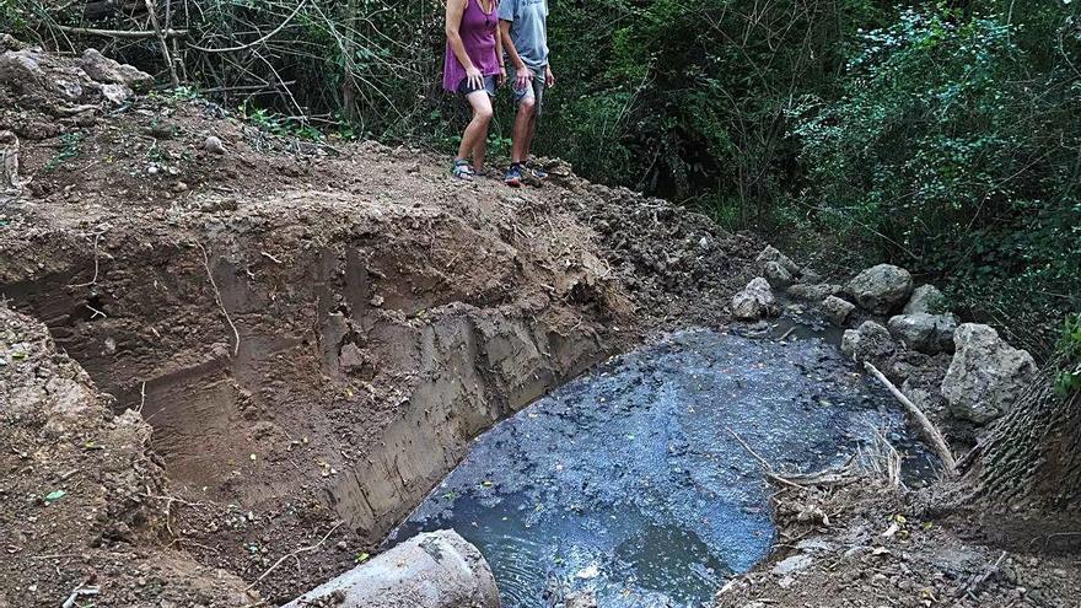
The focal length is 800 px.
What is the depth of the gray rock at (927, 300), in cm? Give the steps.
Edge pixels: (903, 306), (947, 305)
True size ≈ 31.0 cm
Size in the image = sqrt((947 - 903)^2 + (306 - 305)^2) = 44 px
Distance = focal length * true size / size in the image = 800 * 31.0 / 44 = 563.6 cm
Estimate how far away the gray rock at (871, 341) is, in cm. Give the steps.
Edge pixels: (840, 345), (896, 345)
True size ≈ 37.7 cm
Size in the image = 896 - 840 = 56 px
Distance = focal length * true size / size in the image = 800 * 37.7 / 56 = 538.6 cm
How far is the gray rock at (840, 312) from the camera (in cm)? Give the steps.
Edge pixels: (822, 300), (849, 318)
True size ≈ 24.0 cm
Size in the image = sqrt((849 - 822)^2 + (318 - 300)^2) = 32 px
Distance = focal length * true size / size in the image = 800 * 24.0 / 32 = 600.0 cm
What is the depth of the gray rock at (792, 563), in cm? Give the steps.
Edge pixels: (771, 571), (813, 559)
True size ≈ 18.2 cm
Size in the image = sqrt((813 - 771)^2 + (571 - 559)^2) = 44 px
Distance = focal length * true size / size in the image = 800 * 18.2 / 44 = 330.9 cm
